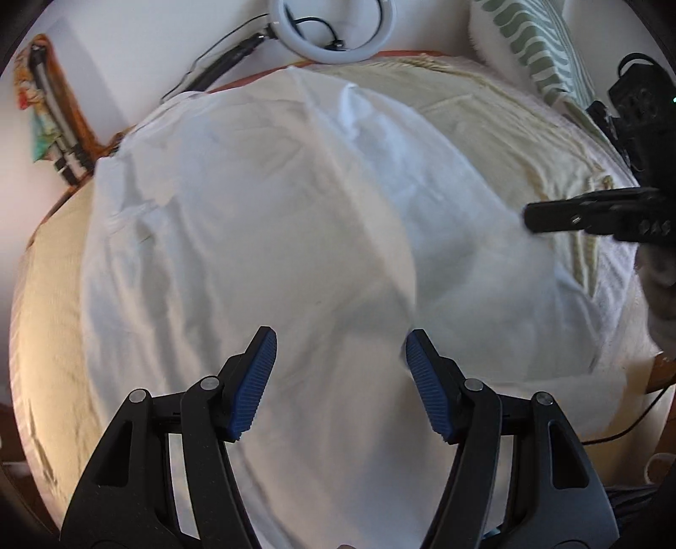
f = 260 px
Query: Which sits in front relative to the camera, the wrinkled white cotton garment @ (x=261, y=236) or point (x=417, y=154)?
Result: the wrinkled white cotton garment @ (x=261, y=236)
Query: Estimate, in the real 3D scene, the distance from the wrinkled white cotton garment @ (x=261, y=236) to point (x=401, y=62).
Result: 17.6 inches
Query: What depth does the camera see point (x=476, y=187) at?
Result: 7.6 inches
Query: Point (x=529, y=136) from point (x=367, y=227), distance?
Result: 11.6 inches
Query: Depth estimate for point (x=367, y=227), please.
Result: 6.7 inches
